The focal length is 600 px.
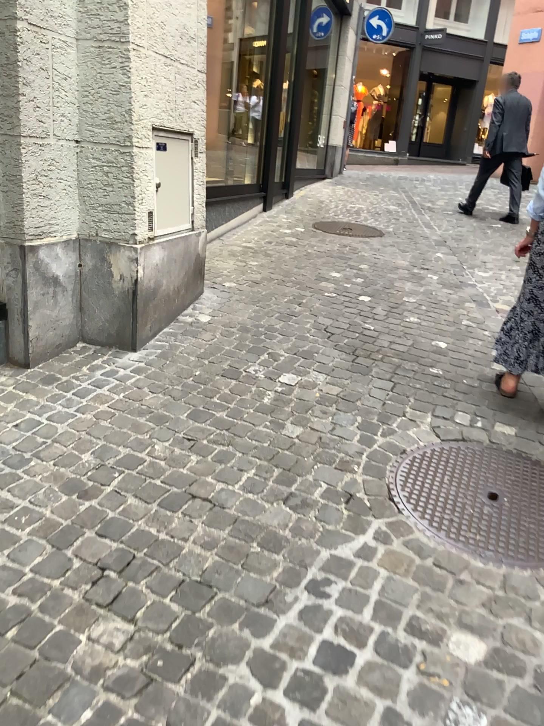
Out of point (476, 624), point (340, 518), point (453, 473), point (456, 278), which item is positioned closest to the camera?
point (476, 624)

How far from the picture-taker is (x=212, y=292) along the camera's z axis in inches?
156

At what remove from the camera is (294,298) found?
3965mm

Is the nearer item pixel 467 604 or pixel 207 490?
pixel 467 604

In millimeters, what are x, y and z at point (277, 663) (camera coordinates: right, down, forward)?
(16, 750, 1462)

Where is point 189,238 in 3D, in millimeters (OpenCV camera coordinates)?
(-464, -668, 3439)

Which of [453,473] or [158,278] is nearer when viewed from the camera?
[453,473]

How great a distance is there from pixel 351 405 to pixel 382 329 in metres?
1.01

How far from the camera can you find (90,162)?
2.81 m

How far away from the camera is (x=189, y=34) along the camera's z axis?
3.25 m

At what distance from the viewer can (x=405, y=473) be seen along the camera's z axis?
7.40 feet

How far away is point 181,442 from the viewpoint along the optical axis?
92.5 inches

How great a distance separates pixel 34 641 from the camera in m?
1.48

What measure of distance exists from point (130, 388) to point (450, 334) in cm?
192

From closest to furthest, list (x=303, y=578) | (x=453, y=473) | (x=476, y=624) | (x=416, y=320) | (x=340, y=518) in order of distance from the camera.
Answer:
(x=476, y=624) → (x=303, y=578) → (x=340, y=518) → (x=453, y=473) → (x=416, y=320)

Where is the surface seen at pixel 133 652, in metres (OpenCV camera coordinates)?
(-0.34, 0.73, 1.47)

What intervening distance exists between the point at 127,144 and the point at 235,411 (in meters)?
1.35

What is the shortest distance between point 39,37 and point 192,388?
1613 millimetres

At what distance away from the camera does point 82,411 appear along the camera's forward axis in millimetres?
2504

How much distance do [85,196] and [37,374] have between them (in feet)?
2.86

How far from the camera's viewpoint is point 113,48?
272cm

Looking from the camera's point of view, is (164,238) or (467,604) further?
(164,238)

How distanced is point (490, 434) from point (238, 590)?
1389mm
